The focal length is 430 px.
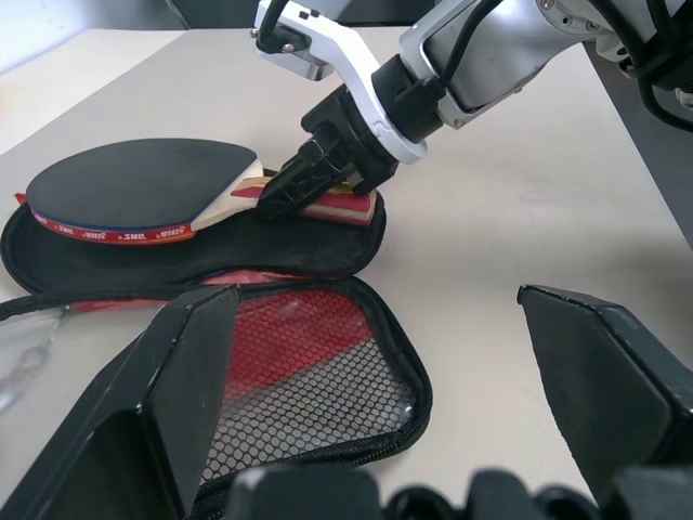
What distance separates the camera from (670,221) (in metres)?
0.293

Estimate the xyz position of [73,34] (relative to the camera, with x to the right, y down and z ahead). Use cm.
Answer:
(-50.4, -42.4, 77.9)

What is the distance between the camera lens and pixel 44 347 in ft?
0.802

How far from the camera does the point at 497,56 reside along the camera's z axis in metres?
0.214

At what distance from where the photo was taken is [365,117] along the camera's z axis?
242mm

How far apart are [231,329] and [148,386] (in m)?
0.037

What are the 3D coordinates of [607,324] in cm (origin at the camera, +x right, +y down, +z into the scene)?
(4.4, 1.0, 7.2)

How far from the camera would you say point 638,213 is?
30.0 centimetres

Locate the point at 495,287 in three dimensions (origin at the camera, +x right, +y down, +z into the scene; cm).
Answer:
(9.1, 1.5, 26.1)

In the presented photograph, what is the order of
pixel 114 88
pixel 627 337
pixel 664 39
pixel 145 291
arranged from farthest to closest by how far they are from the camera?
pixel 114 88 > pixel 145 291 > pixel 664 39 > pixel 627 337

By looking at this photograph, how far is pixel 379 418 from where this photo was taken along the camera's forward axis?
194 mm

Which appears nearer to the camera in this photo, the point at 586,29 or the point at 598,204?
the point at 586,29

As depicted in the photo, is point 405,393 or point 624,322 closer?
point 624,322

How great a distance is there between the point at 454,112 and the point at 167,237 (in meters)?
0.189

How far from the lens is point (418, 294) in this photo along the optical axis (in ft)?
0.854

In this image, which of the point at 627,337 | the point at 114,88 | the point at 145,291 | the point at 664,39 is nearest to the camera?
the point at 627,337

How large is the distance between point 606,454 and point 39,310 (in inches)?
11.78

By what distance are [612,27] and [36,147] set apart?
50.3 centimetres

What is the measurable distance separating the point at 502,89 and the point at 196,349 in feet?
0.700

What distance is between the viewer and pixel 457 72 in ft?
0.736

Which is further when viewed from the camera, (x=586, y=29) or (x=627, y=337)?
(x=586, y=29)

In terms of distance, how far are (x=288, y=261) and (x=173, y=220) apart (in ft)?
0.254

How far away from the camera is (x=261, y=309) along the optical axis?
24.7 cm
